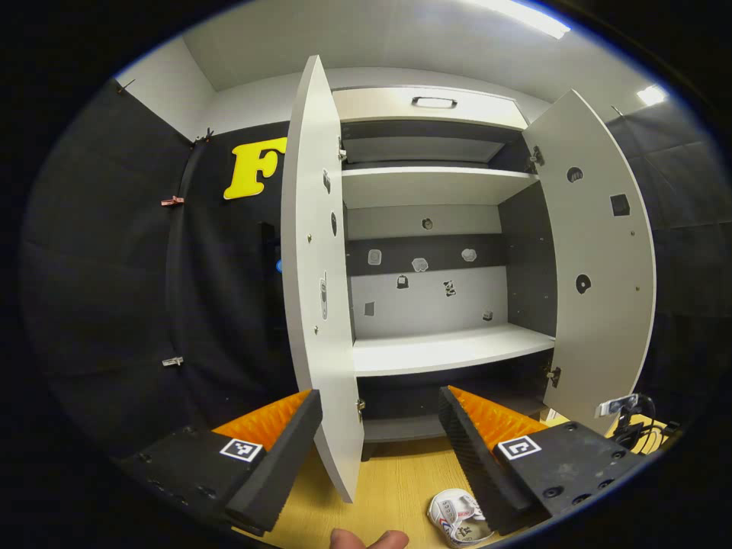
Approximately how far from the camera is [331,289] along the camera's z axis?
324mm

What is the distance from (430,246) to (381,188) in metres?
0.27

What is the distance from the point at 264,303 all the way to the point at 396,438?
2.237ft

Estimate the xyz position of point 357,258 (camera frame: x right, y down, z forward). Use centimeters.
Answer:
(-2.5, -5.4, 74.4)

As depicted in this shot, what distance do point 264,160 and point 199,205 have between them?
35.0 centimetres

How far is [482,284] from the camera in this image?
2.362 feet

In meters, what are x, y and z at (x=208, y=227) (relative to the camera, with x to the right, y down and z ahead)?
(-0.637, -0.215, 0.821)

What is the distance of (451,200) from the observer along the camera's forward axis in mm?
689

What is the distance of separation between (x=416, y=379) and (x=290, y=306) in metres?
0.63

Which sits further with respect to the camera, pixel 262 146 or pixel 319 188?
pixel 262 146

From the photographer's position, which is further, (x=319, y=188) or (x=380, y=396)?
(x=380, y=396)

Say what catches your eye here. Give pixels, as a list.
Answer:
- white shoe (455,517)

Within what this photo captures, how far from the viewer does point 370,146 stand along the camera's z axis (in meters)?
0.62

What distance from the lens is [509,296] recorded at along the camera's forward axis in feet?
2.24

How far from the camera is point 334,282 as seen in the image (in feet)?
1.14

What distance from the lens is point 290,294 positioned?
200 mm

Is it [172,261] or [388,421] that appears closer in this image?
[388,421]

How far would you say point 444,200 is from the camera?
0.69 meters
